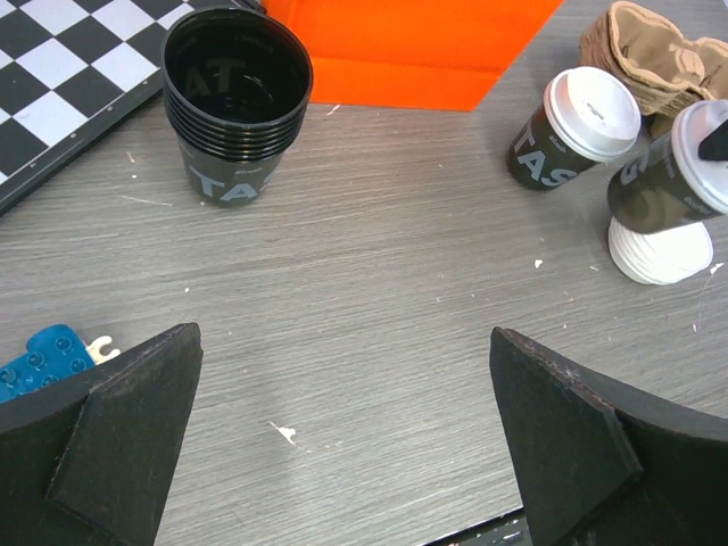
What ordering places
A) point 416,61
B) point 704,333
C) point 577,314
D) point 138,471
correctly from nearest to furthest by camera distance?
1. point 138,471
2. point 416,61
3. point 577,314
4. point 704,333

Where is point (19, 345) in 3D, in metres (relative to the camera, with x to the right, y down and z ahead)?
(-0.227, 0.048, 0.316)

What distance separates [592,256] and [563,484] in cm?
44.2

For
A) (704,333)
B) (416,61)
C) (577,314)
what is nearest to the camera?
(416,61)

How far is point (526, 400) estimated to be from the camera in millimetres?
119

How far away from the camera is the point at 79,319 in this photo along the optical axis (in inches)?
13.10

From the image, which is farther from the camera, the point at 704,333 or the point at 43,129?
the point at 704,333

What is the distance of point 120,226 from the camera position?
14.28 inches

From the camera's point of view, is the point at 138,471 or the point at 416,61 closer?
the point at 138,471

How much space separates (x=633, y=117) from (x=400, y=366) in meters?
0.290

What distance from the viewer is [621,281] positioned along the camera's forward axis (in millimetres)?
495

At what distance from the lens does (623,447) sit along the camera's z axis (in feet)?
0.255

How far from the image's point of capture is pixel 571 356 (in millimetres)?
446

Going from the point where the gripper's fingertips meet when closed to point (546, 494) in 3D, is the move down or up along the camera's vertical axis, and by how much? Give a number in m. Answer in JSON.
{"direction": "down", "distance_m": 0.030}

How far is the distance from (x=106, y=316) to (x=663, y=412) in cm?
34.5

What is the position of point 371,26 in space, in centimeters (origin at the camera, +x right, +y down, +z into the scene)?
(0.6, -19.1, 38.1)

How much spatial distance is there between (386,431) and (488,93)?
14.61 inches

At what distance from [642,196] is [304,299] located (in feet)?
0.937

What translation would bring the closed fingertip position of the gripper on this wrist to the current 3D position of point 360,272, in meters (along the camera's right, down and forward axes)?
(0.003, -0.019, 0.262)

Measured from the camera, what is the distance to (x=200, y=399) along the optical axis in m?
0.339

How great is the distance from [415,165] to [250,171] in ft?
0.637

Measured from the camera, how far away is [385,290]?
1.351 ft

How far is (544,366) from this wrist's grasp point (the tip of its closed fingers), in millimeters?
61

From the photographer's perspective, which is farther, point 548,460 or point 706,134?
point 706,134

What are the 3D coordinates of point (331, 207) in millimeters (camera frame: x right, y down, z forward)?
(-28, -56, 424)

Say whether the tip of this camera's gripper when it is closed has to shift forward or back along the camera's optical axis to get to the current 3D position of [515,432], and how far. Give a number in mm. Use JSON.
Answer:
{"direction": "back", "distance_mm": 22}

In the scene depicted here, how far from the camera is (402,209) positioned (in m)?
0.446
